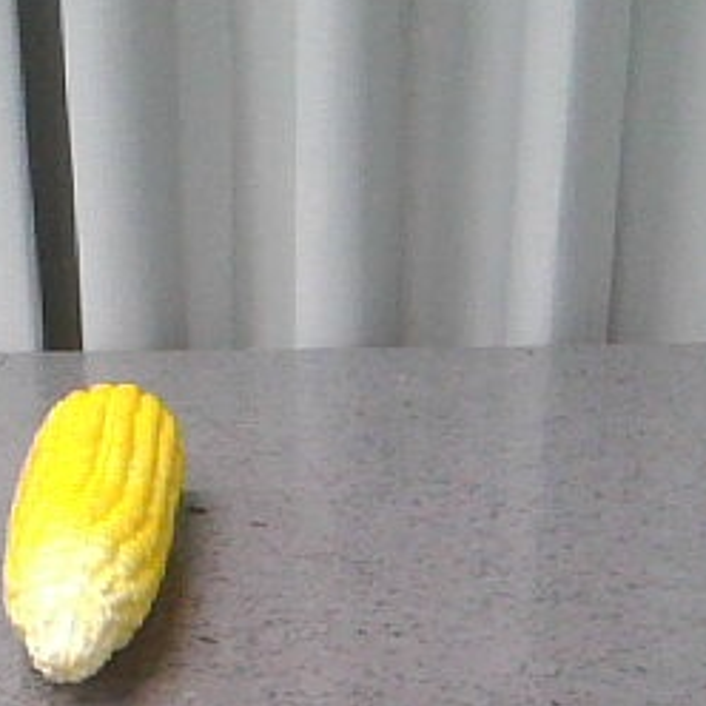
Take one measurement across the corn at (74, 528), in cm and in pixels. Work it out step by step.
Physical size ≈ 4.7 cm
Opposite edges: (9, 512), (172, 553)
Apparent size = √((172 - 9)² + (553 - 512)²) = 168 px
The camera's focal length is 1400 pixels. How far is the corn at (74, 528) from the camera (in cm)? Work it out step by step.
Depth = focal length · physical size / apparent size = 1400 · 4.7 / 168 = 39.2 cm
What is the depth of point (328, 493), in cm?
51.6
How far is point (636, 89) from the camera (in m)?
0.704
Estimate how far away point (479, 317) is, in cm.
73.8
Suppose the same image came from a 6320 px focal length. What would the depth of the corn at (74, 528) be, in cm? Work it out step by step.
Depth = focal length · physical size / apparent size = 6320 · 4.7 / 168 = 176.8 cm
